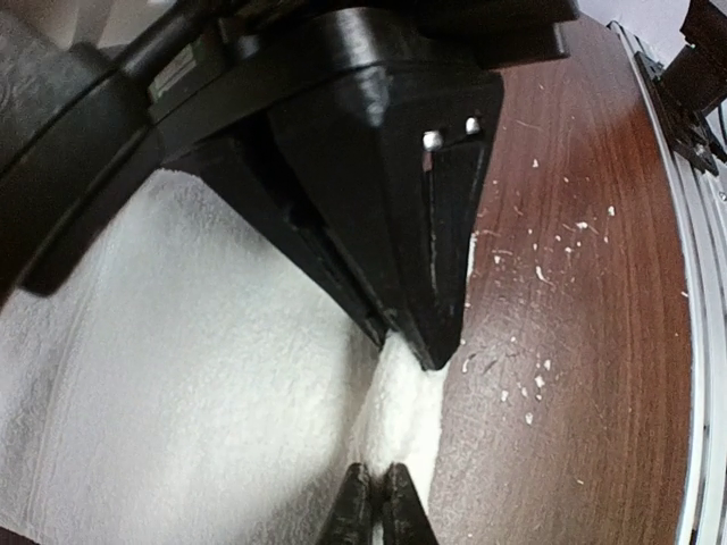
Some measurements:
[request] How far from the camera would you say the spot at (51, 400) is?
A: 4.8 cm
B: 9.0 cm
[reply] B: 9.0 cm
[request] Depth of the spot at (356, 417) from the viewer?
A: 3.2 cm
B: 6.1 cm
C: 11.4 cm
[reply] C: 11.4 cm
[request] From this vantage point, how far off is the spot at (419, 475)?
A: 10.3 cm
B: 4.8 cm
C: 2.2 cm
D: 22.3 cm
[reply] A: 10.3 cm
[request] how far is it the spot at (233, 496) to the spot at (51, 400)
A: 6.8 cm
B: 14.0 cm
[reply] A: 6.8 cm
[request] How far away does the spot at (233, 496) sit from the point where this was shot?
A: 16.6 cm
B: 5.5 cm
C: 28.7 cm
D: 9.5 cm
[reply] D: 9.5 cm
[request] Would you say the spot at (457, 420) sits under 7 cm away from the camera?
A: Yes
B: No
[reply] B: No
